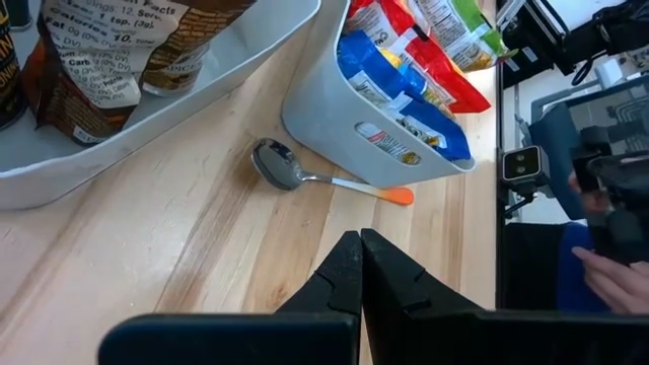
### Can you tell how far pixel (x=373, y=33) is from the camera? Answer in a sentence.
Pixel (x=373, y=33) sits 20.3 centimeters from the camera.

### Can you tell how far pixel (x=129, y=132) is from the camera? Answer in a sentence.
Pixel (x=129, y=132) sits 13.6 centimeters from the camera.

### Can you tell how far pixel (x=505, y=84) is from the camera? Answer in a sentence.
Pixel (x=505, y=84) sits 78.8 centimeters from the camera.

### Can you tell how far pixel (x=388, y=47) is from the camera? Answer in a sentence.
Pixel (x=388, y=47) sits 20.6 centimeters from the camera.

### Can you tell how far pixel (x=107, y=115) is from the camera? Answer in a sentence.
Pixel (x=107, y=115) sits 14.6 centimeters from the camera.

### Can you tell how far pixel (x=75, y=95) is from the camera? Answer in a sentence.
Pixel (x=75, y=95) sits 13.6 centimeters from the camera.

